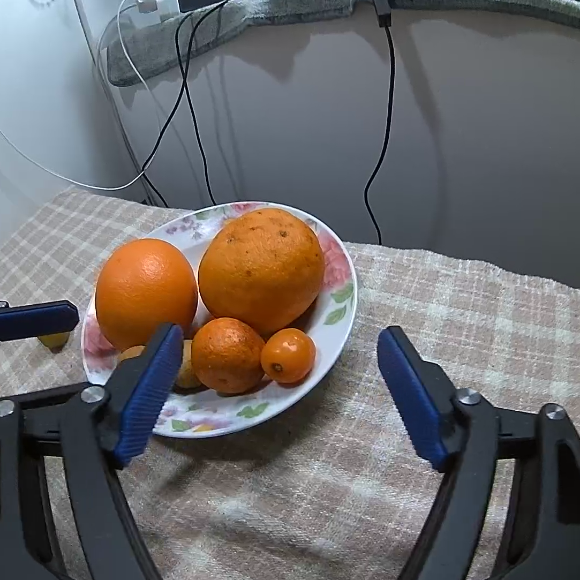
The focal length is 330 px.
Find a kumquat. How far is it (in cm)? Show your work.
Position in the image: (287, 354)
Endpoints: (269, 377), (310, 336)
Size in the image = √((310 − 269)² + (377 − 336)²) = 58 px
Physical size ≈ 2.6 cm
Distance = focal length × physical size / size in the image = 330 × 2.6 / 58 = 14.8 cm
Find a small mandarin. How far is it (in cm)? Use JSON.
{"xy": [227, 354], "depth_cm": 14.2}
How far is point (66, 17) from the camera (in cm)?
37.3
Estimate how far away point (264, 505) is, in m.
0.120
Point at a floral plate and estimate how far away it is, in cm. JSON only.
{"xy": [329, 334], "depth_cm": 16.1}
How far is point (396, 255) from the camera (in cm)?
23.0
